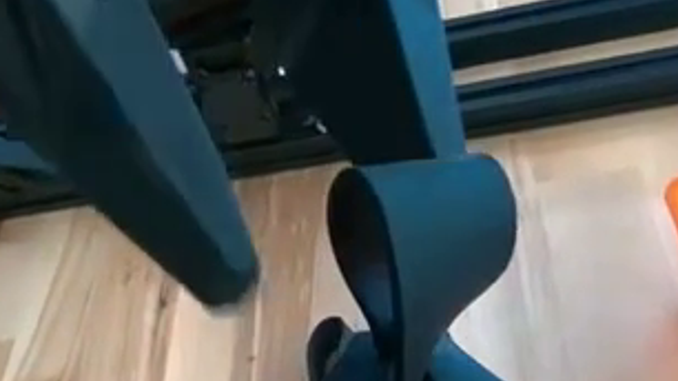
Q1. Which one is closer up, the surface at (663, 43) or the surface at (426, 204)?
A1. That would be the surface at (426, 204).

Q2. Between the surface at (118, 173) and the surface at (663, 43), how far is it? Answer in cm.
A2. I get 34.6cm.

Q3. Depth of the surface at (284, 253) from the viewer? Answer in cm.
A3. The surface at (284, 253) sits about 34.9cm away.

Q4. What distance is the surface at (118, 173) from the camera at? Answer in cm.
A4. Approximately 9.3cm.

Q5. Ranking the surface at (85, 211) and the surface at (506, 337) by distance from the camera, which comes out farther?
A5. The surface at (85, 211) is further.

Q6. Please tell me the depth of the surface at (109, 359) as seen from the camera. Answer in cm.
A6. 33.4cm.

